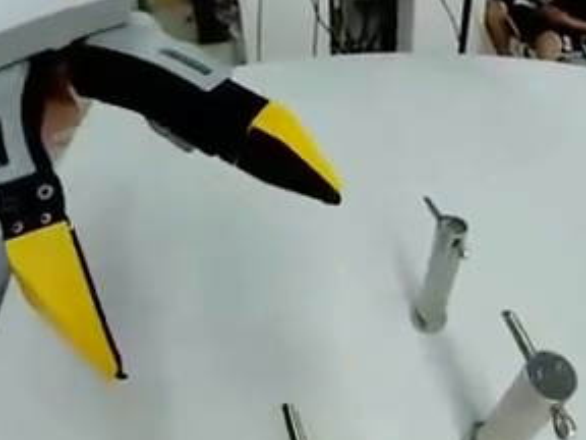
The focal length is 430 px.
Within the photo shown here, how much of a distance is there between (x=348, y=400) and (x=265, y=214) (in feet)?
0.465

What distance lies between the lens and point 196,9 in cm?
321.5

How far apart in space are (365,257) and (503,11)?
7.031ft

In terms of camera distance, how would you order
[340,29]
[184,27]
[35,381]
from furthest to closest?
[184,27]
[340,29]
[35,381]

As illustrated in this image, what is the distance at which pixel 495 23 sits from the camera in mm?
1834

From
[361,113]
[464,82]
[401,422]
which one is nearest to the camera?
[401,422]

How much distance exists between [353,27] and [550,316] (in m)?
2.351

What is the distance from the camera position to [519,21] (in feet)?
6.012

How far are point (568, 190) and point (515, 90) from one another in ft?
0.698

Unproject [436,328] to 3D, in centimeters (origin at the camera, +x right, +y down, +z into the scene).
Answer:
(7.2, 5.3, 20.5)

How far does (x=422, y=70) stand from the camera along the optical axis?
1.633 feet

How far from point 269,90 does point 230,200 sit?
0.660ft

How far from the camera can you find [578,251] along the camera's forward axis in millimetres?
247

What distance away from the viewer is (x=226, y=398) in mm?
183

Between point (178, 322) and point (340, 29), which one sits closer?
point (178, 322)

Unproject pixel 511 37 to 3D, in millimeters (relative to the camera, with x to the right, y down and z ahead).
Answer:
(1067, -961, 1848)

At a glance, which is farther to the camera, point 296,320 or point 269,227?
point 269,227

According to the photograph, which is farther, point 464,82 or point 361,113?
point 464,82

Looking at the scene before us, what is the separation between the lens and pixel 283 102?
0.429 meters

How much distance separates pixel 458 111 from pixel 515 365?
291 mm

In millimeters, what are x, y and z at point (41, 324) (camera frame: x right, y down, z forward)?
(-152, 57, 224)

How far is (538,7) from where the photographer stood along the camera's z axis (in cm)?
179.3

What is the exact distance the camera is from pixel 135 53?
0.553 ft
